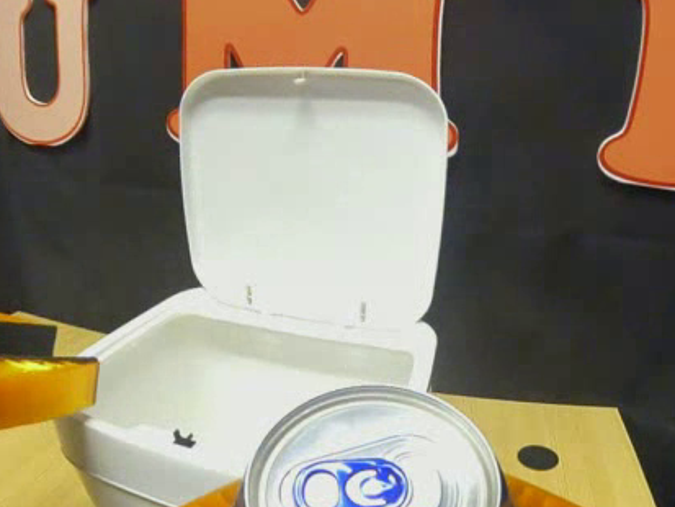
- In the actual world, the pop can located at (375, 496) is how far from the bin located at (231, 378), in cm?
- roughly 31.4 centimetres
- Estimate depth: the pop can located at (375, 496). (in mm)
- roughly 114 millimetres
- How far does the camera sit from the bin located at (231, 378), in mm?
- roughly 409 millimetres
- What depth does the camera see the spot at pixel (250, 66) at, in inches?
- roughly 20.4 inches
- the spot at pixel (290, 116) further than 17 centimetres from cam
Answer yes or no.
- yes
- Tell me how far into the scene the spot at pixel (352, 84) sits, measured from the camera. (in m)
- roughly 0.295 metres
